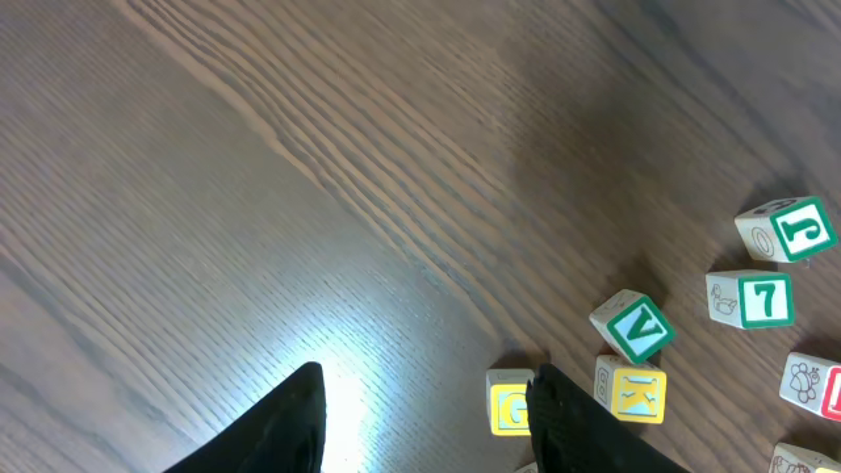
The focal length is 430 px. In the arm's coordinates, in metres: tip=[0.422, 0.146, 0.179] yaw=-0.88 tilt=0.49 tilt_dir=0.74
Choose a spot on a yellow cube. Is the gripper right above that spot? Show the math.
Yellow cube: at (628, 389)
Going straight down, the gripper lands at: (428, 297)
Error right in the picture ~ 0.115 m
Error up in the picture ~ -0.049 m
Picture right, in the arm's axes = (cos(yaw), sin(yaw)) = (cos(-0.88), sin(-0.88)) = (0.637, -0.771)
Picture up, in the arm's axes = (-sin(yaw), cos(yaw)) = (0.771, 0.637)
Move = error right * picture right + error up * picture up = 0.115 * (0.637, -0.771) + (-0.049) * (0.771, 0.637) = (0.035, -0.120) m
Goal = tip + move = (0.422, 0.146) + (0.035, -0.120) = (0.457, 0.026) m
Length of the move = sqrt(0.035**2 + (-0.120)**2) = 0.125 m
Lined up (within 0.02 m)? 0.125 >= 0.02, so no
